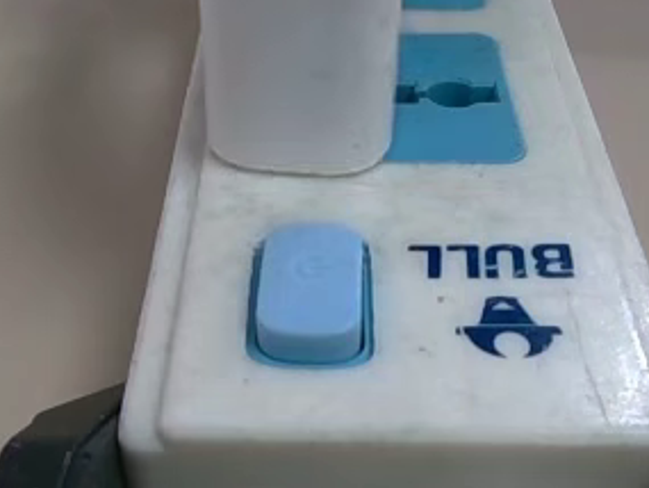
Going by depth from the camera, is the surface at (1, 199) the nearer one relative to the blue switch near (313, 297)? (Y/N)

N

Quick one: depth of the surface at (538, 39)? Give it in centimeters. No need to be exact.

14 centimeters

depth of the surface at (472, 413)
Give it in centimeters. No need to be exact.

8 centimeters

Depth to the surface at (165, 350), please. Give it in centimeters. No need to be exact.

9 centimeters

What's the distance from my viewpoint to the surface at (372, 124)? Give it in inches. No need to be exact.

4 inches

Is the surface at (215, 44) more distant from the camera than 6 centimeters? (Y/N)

Y

